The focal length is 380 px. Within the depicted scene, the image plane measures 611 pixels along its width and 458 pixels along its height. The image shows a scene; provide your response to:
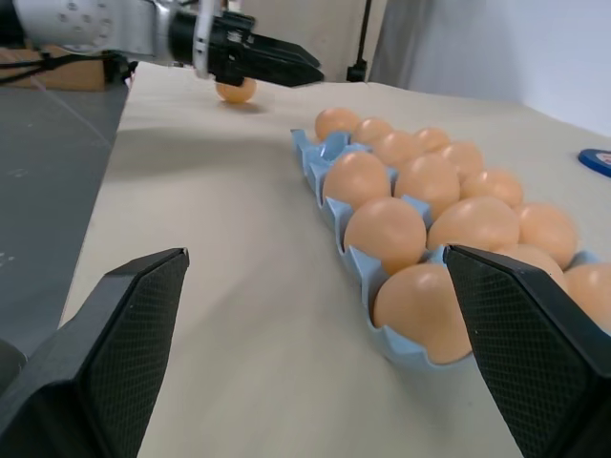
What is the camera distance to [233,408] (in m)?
0.136

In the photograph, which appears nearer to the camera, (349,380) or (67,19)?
(349,380)

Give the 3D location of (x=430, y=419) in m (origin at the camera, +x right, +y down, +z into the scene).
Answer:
(0.050, 0.073, 0.144)

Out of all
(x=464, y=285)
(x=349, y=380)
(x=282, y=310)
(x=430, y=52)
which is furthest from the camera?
(x=430, y=52)

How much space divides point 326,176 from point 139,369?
0.191m

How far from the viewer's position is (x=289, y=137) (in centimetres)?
39.5

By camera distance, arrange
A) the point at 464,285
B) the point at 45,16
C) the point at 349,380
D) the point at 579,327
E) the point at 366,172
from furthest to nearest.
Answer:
the point at 45,16 → the point at 366,172 → the point at 349,380 → the point at 464,285 → the point at 579,327

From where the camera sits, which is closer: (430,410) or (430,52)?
(430,410)

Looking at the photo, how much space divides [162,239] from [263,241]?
58 millimetres

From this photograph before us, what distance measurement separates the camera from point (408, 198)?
0.718 feet

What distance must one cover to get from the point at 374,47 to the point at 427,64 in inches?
6.61

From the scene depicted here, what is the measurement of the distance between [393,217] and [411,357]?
6.7cm

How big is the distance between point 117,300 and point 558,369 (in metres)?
0.076

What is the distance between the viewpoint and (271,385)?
146 mm

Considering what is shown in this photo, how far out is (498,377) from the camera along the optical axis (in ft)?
0.257

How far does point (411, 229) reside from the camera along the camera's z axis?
0.177 metres

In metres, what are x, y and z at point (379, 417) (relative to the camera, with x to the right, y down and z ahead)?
(0.030, 0.072, 0.142)

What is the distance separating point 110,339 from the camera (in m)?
0.061

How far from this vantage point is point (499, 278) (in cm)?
7.8

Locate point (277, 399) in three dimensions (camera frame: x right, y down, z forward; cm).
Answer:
(-0.9, 6.4, 14.2)

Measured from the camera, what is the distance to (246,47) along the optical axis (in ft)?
0.989

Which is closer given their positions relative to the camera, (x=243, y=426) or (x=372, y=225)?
(x=243, y=426)

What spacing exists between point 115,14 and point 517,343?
0.335 meters
